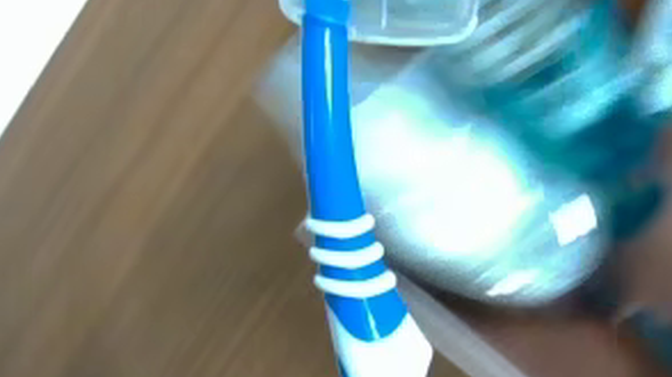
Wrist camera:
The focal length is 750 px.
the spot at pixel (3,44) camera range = 0.471 m.
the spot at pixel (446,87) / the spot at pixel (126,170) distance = 0.291 m.
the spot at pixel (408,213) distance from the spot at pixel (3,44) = 0.362 m.
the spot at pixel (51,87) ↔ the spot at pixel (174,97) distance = 0.101 m.
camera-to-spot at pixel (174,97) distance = 0.438 m.
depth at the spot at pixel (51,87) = 0.488 m.
